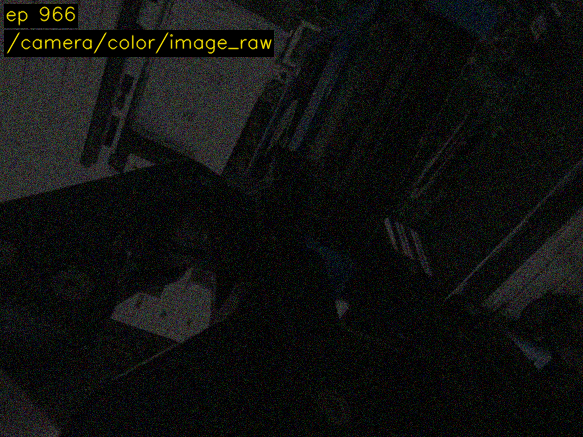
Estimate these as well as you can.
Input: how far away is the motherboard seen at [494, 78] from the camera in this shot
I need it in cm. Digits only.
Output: 43.5
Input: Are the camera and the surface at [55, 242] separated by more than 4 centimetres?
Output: yep
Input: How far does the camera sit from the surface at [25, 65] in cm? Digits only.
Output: 46.7
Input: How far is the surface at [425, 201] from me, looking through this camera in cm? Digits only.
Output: 51.6
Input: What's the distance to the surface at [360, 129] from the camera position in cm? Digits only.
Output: 12.1
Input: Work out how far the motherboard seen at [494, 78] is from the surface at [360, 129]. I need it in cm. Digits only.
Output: 38.3
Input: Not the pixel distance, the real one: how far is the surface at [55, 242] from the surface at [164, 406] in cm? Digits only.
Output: 3.3
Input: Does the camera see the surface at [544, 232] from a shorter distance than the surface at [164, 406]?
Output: nope
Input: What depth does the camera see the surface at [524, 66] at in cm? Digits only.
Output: 42.4
